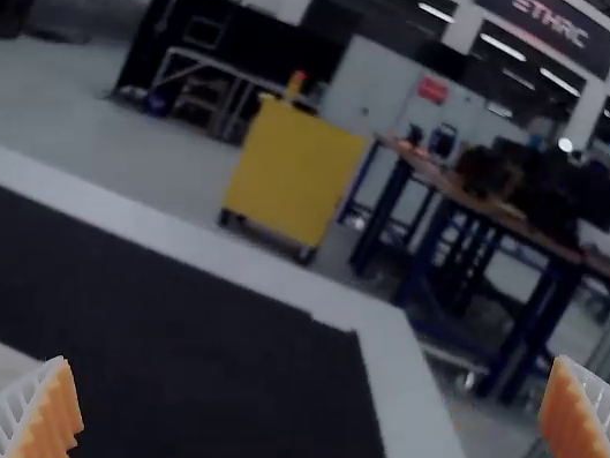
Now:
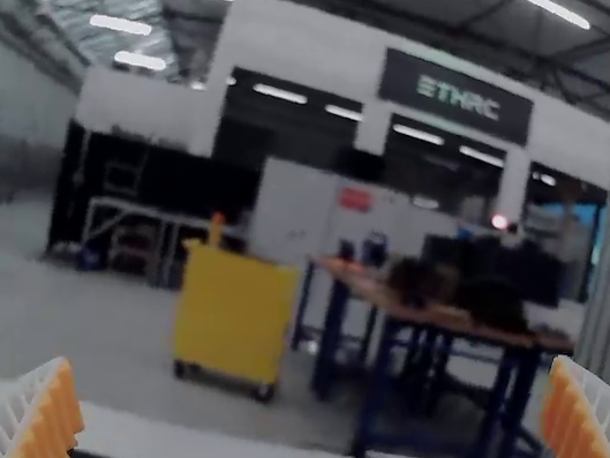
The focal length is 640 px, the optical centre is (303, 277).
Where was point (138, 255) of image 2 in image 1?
[205, 108]
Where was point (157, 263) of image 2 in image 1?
[222, 118]
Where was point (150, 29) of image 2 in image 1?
out of view
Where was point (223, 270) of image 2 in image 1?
[291, 129]
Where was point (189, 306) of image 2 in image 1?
[251, 158]
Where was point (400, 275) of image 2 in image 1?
[470, 161]
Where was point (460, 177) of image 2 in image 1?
[535, 96]
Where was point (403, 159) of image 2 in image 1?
[483, 67]
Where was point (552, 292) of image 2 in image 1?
[609, 216]
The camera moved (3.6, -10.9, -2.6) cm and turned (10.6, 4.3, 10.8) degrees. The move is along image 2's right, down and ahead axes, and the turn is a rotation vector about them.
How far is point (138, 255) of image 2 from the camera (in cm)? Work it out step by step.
Match in image 1: (205, 108)
Lens distortion: too large to triangulate
Depth ≈ 790.1 cm
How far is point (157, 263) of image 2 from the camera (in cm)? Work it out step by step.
Match in image 1: (222, 118)
Lens distortion: too large to triangulate
Depth ≈ 791.0 cm
